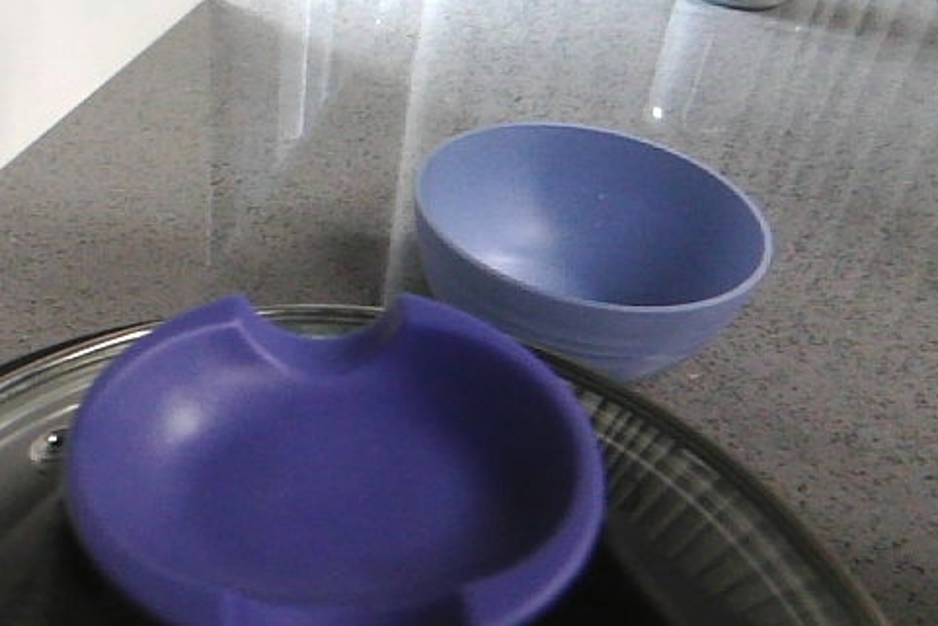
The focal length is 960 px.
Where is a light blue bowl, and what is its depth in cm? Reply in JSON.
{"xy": [593, 242], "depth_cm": 47.4}
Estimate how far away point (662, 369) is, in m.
0.40
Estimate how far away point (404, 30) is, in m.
0.73
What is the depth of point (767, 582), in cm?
15.4
